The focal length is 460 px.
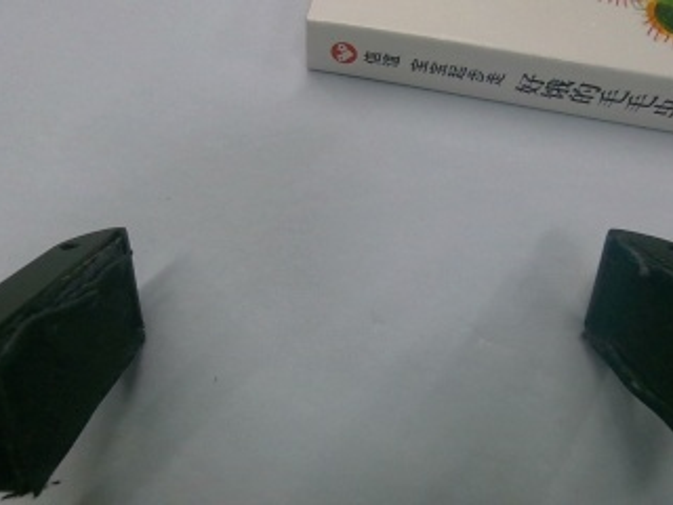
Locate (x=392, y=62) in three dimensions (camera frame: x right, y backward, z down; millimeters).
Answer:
(14, -115, -48)

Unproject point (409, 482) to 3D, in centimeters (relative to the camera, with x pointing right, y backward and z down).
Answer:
(1.3, -8.4, 4.3)

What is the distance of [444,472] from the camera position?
0.279ft

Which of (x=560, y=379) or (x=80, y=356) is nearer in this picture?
(x=80, y=356)

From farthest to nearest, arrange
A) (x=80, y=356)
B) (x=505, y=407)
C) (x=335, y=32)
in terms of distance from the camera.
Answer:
(x=335, y=32) → (x=505, y=407) → (x=80, y=356)

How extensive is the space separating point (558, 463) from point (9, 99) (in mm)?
153

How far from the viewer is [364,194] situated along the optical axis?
10.8 centimetres

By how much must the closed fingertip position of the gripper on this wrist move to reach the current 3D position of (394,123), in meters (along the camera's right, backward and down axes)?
(0.005, -0.005, -0.035)

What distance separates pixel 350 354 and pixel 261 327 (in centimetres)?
1.9

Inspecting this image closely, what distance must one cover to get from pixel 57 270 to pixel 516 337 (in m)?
0.085

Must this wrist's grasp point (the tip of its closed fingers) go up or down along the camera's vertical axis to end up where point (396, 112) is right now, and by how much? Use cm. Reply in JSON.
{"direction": "up", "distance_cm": 3.8}

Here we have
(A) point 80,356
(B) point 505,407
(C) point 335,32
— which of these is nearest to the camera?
(A) point 80,356

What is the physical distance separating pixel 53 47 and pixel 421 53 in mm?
100

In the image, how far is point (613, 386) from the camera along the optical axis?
0.092 m

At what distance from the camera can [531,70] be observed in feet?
0.359

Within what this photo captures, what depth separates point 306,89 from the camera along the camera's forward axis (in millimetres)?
120

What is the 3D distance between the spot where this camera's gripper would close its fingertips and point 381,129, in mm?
34

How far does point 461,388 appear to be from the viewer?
91mm

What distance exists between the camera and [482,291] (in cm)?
9.9

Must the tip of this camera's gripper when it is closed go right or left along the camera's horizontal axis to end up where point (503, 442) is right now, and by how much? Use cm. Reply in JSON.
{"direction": "right", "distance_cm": 2.3}

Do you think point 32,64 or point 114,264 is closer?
point 114,264

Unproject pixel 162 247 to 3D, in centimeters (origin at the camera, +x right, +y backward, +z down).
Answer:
(-3.9, -10.2, -0.1)

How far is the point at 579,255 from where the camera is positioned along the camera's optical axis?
10.3cm

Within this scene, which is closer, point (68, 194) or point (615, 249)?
point (615, 249)

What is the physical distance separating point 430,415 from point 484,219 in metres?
0.046

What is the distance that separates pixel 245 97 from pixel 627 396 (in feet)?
0.365

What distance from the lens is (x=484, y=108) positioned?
0.119 m
